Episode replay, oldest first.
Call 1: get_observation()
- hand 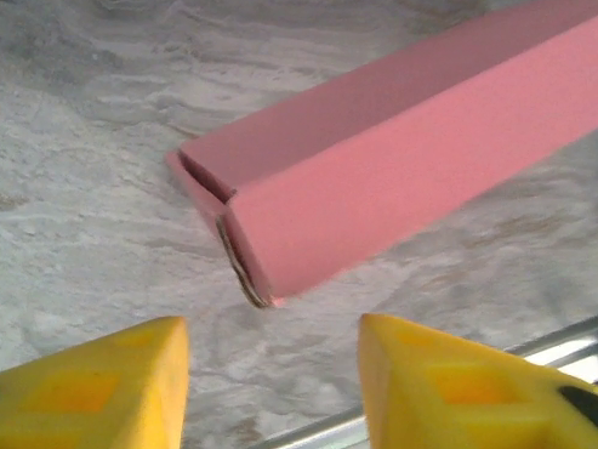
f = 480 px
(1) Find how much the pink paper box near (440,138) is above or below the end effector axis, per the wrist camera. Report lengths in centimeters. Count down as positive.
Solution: -2.5
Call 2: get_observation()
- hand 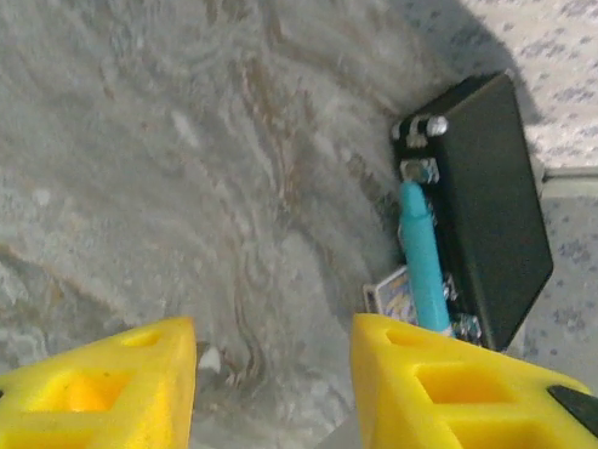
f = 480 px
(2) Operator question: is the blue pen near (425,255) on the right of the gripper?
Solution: Yes.
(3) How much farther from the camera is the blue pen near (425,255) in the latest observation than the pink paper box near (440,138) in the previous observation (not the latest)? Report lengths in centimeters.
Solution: 37.6
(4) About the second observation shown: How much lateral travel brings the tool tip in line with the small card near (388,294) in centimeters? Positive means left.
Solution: -12.3
